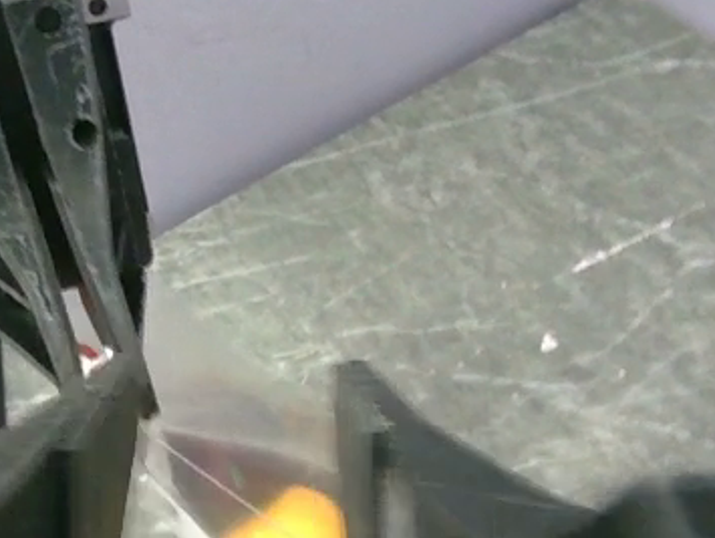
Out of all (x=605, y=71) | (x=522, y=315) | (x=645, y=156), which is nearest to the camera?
(x=522, y=315)

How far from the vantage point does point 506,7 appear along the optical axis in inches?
32.02

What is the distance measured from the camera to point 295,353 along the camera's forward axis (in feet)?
2.08

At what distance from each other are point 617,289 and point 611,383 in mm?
77

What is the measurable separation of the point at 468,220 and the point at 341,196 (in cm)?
12.8

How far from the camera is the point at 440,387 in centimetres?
57.4

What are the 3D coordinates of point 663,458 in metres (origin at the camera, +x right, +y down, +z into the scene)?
(0.182, 0.114, 0.496)

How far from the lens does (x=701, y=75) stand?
0.69 meters

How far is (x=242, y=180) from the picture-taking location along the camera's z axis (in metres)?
0.82

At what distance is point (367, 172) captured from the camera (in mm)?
742

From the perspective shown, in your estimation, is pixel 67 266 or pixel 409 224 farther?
pixel 409 224

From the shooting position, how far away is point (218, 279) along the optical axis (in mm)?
718

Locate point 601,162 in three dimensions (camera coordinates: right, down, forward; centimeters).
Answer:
(19.3, -8.6, 66.1)

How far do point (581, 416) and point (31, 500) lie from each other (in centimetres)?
48.6

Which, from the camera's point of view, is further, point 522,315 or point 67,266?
point 522,315

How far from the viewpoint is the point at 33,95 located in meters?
0.21

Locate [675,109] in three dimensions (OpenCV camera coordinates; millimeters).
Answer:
(255, -129, 671)

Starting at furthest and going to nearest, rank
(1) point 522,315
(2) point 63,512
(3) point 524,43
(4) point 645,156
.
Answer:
1. (3) point 524,43
2. (4) point 645,156
3. (1) point 522,315
4. (2) point 63,512

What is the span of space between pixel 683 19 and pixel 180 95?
0.46 metres

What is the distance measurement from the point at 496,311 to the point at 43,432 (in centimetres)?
52.1

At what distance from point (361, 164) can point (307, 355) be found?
0.698ft

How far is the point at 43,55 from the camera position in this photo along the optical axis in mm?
212

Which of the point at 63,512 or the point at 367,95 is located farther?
the point at 367,95
